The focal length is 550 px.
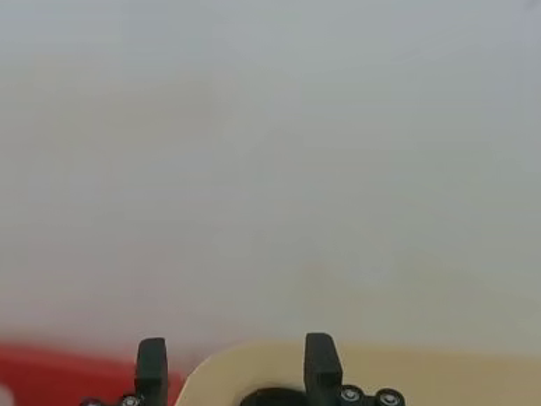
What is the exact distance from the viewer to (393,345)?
35.2cm

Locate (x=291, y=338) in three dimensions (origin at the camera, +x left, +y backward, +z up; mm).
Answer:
(-14, -364, -90)

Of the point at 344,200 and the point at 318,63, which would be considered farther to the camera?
the point at 344,200

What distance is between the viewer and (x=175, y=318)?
0.372 meters

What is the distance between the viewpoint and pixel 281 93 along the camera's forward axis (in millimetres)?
298

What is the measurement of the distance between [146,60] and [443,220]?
0.611ft

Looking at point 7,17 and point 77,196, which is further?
point 77,196

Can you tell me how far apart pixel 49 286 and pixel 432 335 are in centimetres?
26.1

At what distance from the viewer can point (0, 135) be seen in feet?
1.103

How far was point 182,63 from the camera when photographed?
0.985ft

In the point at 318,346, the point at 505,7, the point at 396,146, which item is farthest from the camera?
the point at 396,146

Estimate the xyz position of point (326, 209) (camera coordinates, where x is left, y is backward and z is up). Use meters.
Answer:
(-0.032, -0.323, -0.004)

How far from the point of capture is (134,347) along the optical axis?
15.25 inches

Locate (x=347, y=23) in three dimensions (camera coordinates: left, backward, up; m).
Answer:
(-0.037, -0.279, 0.087)

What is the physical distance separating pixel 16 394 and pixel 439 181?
1.024 ft

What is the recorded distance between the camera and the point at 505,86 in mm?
280

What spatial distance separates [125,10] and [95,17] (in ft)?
0.059

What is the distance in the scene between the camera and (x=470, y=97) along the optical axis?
28.5 cm

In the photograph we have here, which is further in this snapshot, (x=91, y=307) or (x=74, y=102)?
(x=91, y=307)

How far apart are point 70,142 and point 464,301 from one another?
255mm

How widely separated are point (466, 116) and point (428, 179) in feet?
0.123

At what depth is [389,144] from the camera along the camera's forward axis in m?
0.301

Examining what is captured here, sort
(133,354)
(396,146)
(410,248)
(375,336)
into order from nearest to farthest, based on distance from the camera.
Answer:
(396,146)
(410,248)
(375,336)
(133,354)
